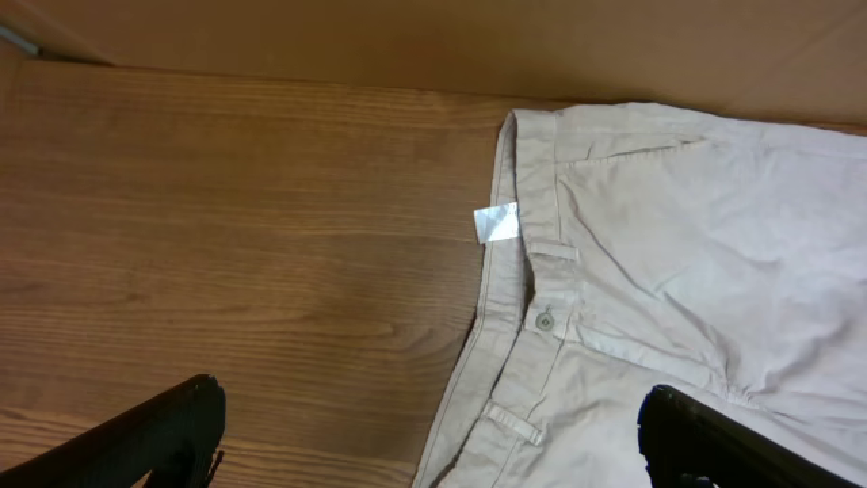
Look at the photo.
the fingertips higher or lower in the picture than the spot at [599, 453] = higher
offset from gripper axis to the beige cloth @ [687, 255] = 251 mm right; 129 mm down
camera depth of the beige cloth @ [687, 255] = 436 mm
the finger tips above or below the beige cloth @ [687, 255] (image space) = below
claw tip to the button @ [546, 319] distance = 351 mm
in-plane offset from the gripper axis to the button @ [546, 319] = 108 mm right; 180 mm down
